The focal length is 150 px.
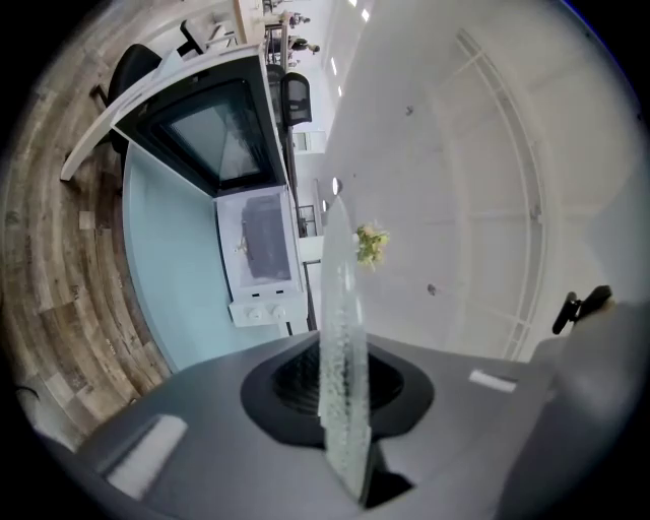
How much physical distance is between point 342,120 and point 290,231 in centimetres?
464.3

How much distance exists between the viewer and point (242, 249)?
44.0 centimetres

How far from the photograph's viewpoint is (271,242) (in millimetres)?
448

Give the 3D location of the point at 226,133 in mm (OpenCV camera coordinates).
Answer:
(-178, -218, 195)

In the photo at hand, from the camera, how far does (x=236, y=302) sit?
42.7cm

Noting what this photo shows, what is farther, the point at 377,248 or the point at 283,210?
the point at 377,248

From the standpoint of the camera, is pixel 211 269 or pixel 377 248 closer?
pixel 211 269

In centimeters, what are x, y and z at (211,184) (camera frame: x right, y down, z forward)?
(-30.6, -19.2, 32.2)

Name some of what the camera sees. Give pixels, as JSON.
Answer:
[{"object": "plate", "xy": [341, 334]}]

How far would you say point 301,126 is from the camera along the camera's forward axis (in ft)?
14.093

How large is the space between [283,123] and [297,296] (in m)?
0.895

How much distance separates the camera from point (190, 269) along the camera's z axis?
286 millimetres

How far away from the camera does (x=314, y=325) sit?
122.5 cm

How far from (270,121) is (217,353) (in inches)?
20.93

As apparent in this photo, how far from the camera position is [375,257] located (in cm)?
60.1

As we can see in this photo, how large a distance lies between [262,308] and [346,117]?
4748 millimetres

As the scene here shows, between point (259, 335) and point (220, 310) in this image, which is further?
point (259, 335)

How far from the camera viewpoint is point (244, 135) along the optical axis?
210mm
